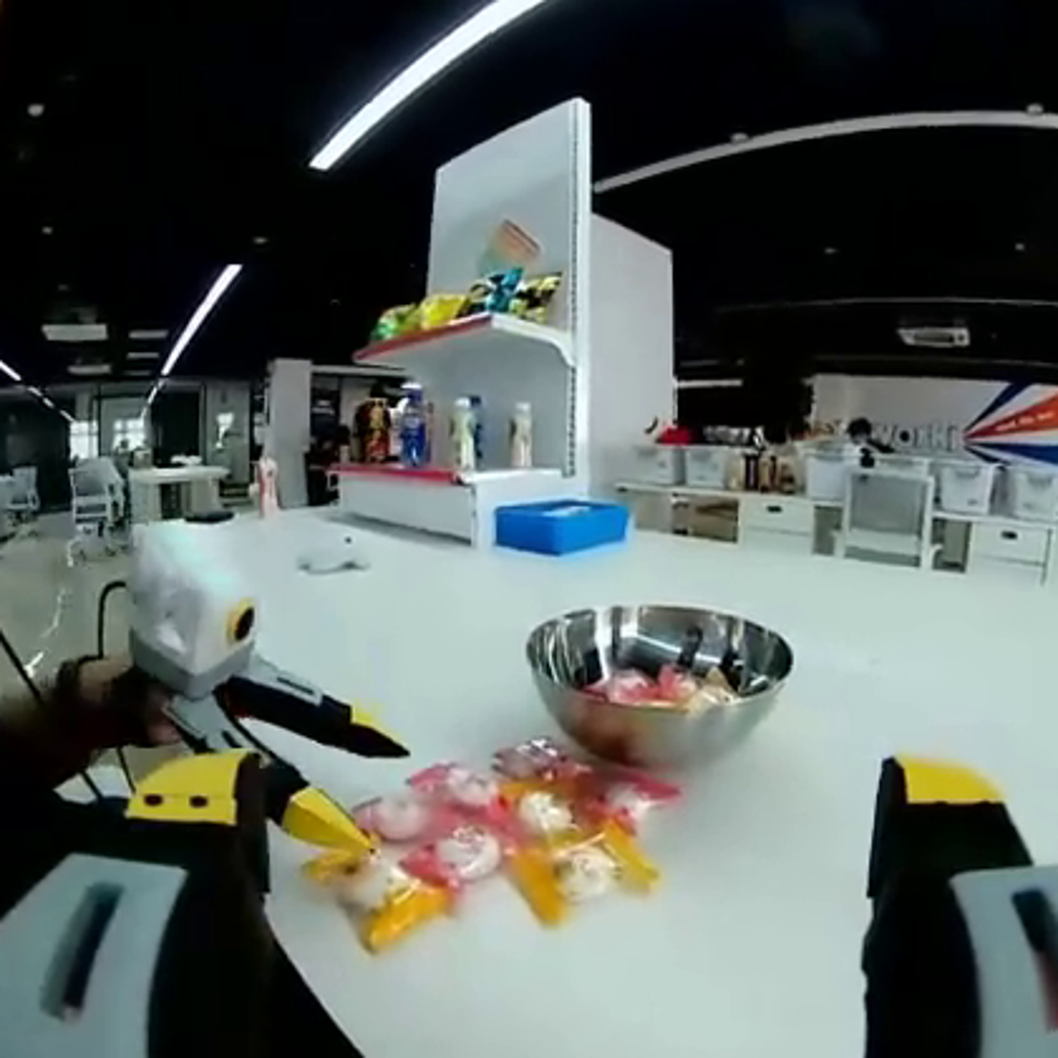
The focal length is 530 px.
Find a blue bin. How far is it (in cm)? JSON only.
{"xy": [568, 525], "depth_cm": 112.9}
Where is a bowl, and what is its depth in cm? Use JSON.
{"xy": [573, 651], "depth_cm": 42.7}
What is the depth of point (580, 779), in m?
0.324
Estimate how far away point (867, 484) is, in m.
2.101
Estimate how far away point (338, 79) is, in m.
1.812
